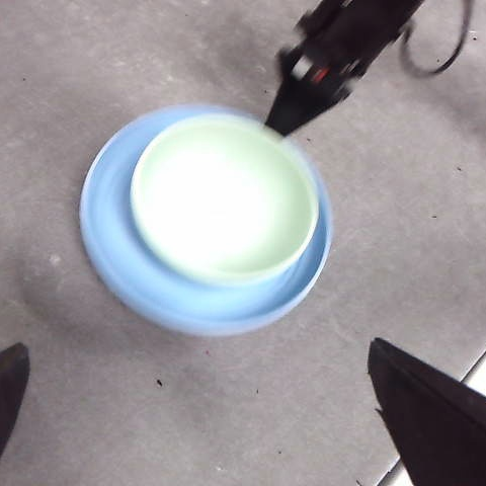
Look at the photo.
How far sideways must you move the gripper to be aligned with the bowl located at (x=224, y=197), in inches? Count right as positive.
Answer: 0.7
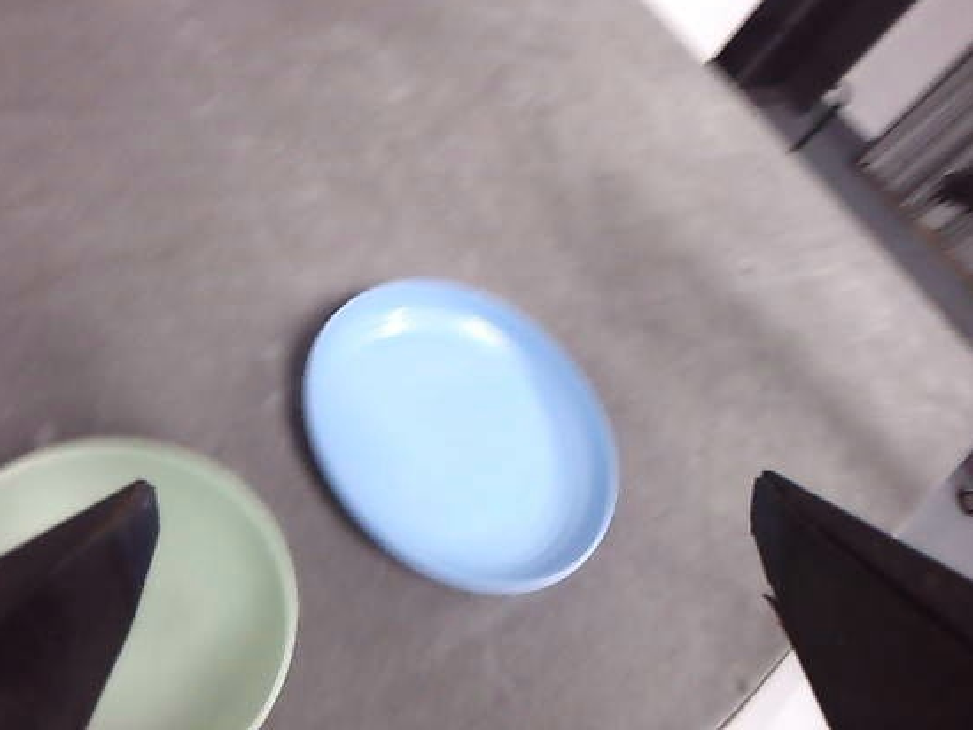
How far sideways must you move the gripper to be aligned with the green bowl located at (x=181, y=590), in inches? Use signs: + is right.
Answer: -4.9
